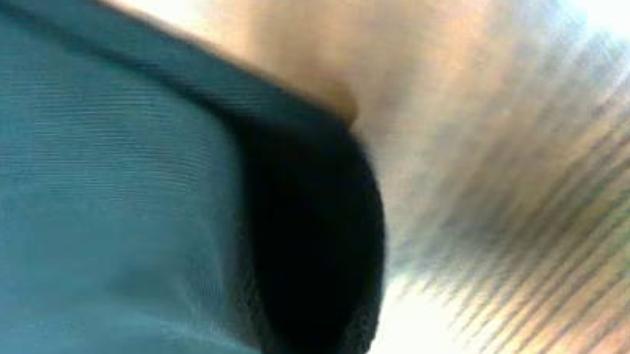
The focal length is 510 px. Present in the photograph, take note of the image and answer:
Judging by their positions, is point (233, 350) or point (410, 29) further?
point (233, 350)

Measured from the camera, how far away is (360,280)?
10.6 cm

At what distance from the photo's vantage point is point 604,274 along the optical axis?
4.05 inches

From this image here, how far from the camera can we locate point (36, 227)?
115 millimetres

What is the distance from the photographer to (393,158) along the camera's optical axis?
9.2 cm

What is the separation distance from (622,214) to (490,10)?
0.049m

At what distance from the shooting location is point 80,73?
0.086 meters

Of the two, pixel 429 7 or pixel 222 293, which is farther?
pixel 222 293

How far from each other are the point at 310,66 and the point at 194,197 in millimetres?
35

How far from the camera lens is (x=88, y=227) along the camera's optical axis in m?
0.112

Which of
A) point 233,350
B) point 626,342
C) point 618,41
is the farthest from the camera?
point 233,350

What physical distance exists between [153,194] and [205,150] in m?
0.018

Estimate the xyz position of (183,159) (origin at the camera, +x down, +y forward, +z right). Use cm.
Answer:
(-0.3, 9.4, -2.4)

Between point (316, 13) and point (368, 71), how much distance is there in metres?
0.012

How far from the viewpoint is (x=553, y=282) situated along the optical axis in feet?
0.351

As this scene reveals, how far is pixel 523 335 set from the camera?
4.77 inches

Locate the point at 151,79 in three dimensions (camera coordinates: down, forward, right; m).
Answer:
(-0.016, 0.085, -0.027)

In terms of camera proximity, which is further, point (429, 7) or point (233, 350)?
point (233, 350)

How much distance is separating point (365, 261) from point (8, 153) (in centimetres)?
7.3

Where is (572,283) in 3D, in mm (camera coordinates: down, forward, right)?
(23, 106, 55)

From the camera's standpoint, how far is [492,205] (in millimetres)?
96

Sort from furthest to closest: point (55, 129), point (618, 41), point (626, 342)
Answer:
point (626, 342)
point (55, 129)
point (618, 41)
